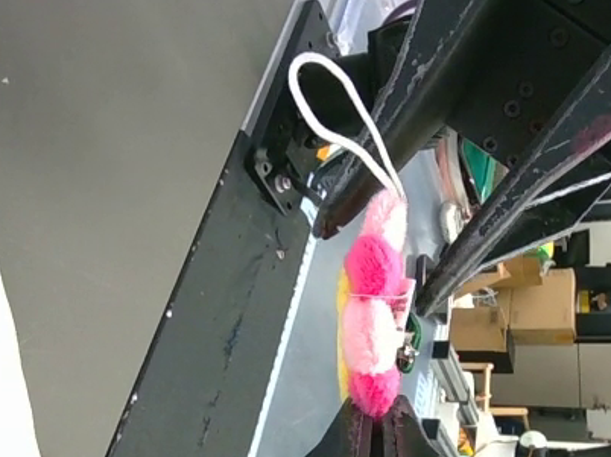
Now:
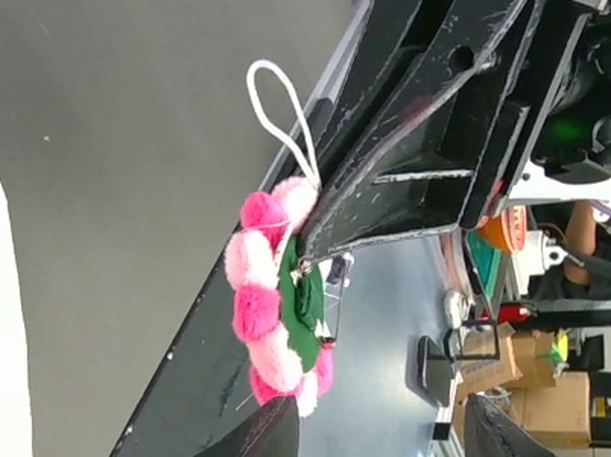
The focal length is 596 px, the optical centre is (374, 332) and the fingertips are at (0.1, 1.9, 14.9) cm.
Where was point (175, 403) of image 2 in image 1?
[179, 362]
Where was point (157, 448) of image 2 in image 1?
[164, 413]
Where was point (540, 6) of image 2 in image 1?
out of view
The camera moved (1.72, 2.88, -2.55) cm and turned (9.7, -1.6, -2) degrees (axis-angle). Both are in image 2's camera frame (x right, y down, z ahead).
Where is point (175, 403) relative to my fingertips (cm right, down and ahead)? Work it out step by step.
In image 1: (179, 362)
Lens distortion: small
Without the rotation = (179, 362) rotated by (-9.7, 1.6, 2) degrees = (190, 458)
Shift in y = 458 - 403 = 55 px
Pixels from centre = 458 - 332 = 126 px
Depth = (focal length * move down - pixels from centre * move ahead) / shift = (596 * 2.88 - 126 * (-2.55)) / 55 = (1716.48 - (-321.3)) / 55 = 2037.78 / 55 = 37.1 cm
Right of the camera = (x - centre x) * depth / focal length = (175 - 374) * 37.1 / 596 = -12.4 cm
Down from the camera = (y - centre y) * depth / focal length = (403 - 332) * 37.1 / 596 = 4.4 cm
Offset = (right, down, depth) - fingertips = (-12.4, 4.4, 37.1) - (0.1, 1.9, 14.9) = (-12.5, 2.5, 22.2) cm
Is that point where the fingertips would close? no
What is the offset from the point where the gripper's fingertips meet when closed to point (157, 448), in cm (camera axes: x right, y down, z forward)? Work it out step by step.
In image 1: (164, 413)
Lens distortion: small
Without the rotation = (164, 413) rotated by (-9.7, 1.6, 2) degrees = (171, 510)
Shift in y = 510 - 448 = 62 px
Pixels from centre = 510 - 332 = 178 px
Depth = (focal length * move down - pixels from centre * move ahead) / shift = (596 * 2.88 - 178 * (-2.55)) / 62 = (1716.48 - (-453.9)) / 62 = 2170.38 / 62 = 35.0 cm
Right of the camera = (x - centre x) * depth / focal length = (157 - 374) * 35.0 / 596 = -12.7 cm
Down from the camera = (y - centre y) * depth / focal length = (448 - 332) * 35.0 / 596 = 6.8 cm
Offset = (right, down, depth) - fingertips = (-12.7, 6.8, 35.0) - (0.1, 1.9, 14.9) = (-12.8, 4.9, 20.1) cm
Is that point where the fingertips would close? no
